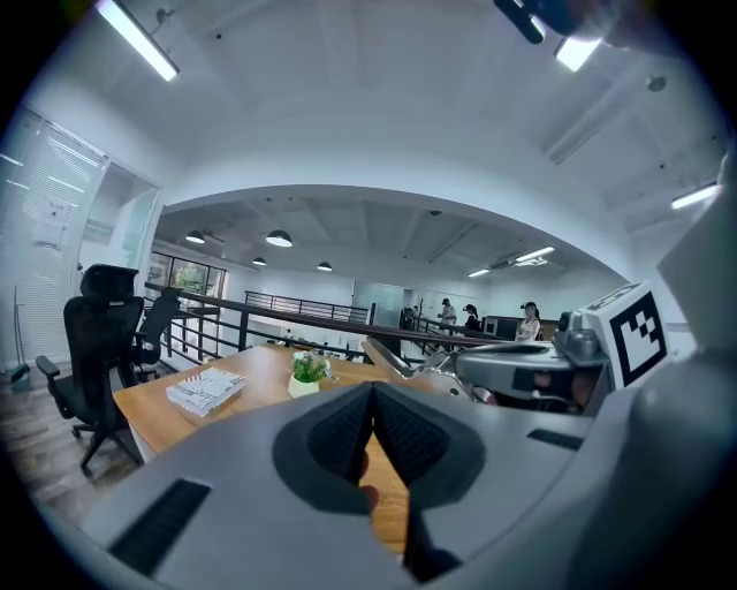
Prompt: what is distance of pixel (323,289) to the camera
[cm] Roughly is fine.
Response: Pixel (323,289) sits about 673 cm away.

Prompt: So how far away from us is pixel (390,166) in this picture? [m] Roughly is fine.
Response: Somewhere near 1.34 m.

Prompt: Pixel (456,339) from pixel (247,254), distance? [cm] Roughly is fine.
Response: They're about 699 cm apart.

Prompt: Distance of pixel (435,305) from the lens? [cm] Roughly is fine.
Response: It's 567 cm away.

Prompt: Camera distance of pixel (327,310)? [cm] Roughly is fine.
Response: 677 cm or so.

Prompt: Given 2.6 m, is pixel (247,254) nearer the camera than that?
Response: no

